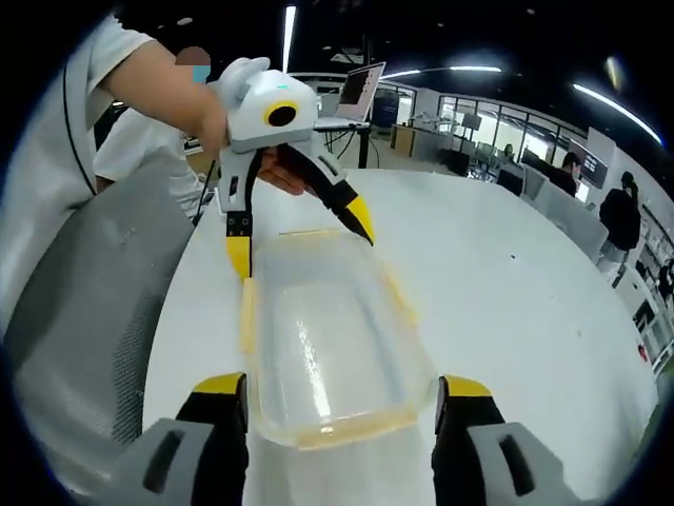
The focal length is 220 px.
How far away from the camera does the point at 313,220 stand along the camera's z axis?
0.39 meters

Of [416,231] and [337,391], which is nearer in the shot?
[337,391]

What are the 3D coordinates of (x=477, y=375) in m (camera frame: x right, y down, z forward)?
(0.143, 0.110, 0.176)

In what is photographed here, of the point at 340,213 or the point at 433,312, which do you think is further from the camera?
the point at 433,312

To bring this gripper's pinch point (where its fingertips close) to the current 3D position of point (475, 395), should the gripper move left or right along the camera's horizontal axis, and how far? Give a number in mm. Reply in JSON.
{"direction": "right", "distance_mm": 49}

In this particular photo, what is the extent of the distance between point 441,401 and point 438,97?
23.711 feet

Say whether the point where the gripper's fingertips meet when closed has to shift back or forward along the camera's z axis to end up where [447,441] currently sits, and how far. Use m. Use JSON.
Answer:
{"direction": "back", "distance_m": 0.068}

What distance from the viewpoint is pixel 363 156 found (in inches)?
34.01

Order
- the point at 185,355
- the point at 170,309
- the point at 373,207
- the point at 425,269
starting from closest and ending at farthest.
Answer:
the point at 185,355 → the point at 170,309 → the point at 425,269 → the point at 373,207

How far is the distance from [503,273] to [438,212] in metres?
0.21

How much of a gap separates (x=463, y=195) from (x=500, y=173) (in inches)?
155.84

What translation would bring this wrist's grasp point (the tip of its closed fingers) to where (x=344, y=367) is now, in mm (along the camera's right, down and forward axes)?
(-6, 22, 34)

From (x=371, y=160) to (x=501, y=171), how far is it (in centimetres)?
253.5

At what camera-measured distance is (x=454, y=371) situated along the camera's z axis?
7.18 inches

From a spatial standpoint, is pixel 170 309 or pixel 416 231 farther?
pixel 416 231

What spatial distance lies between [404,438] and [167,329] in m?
0.27

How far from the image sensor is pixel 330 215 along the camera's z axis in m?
0.40

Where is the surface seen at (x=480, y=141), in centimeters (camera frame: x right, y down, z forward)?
(347.0, -308.6, 392.3)

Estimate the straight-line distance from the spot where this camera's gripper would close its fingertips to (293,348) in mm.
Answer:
67

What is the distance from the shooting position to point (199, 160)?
4.371ft

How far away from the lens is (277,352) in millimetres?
169

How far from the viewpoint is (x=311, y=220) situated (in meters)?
0.39

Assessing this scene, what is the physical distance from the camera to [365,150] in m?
0.84

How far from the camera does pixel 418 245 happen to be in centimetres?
34.5

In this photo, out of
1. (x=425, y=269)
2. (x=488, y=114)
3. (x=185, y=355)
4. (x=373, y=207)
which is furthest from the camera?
(x=488, y=114)

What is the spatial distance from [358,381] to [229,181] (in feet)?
0.64

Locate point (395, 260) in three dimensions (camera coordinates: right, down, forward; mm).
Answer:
(82, -11, 310)
